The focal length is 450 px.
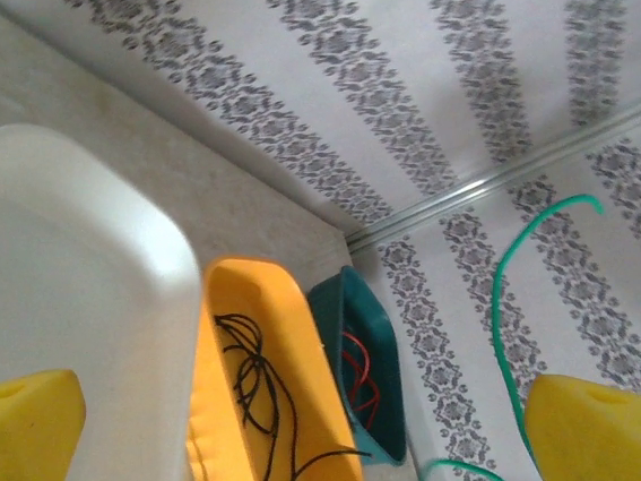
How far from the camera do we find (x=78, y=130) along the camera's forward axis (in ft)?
1.20

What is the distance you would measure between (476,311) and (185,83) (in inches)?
24.01

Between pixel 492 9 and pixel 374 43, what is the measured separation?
138 millimetres

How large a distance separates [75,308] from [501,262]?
0.70m

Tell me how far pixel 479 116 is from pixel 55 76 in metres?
0.56

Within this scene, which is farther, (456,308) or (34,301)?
(456,308)

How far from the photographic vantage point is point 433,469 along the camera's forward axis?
762 mm

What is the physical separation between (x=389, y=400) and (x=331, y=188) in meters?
0.34

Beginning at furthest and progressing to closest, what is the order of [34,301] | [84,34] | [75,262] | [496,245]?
[496,245] → [84,34] → [75,262] → [34,301]

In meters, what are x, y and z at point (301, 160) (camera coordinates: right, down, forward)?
(-0.029, -0.119, 0.661)

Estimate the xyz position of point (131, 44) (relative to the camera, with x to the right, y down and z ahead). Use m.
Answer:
(-0.183, -0.190, 0.419)

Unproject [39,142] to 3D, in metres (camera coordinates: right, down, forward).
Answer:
(-0.165, -0.058, 0.251)

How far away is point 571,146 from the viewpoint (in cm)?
78.0

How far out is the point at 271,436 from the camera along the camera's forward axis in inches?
16.61

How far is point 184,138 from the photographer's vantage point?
51.2cm

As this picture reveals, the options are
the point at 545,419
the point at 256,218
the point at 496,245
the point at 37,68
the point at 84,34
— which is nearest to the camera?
the point at 545,419

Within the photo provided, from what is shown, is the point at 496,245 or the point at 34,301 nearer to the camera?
the point at 34,301

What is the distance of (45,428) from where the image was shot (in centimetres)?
8.1

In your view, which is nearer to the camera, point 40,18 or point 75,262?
point 75,262

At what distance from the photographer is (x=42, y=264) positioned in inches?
11.21

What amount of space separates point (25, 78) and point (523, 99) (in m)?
0.64

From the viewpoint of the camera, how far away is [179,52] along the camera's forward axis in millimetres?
442

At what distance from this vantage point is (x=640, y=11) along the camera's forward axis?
0.57 metres
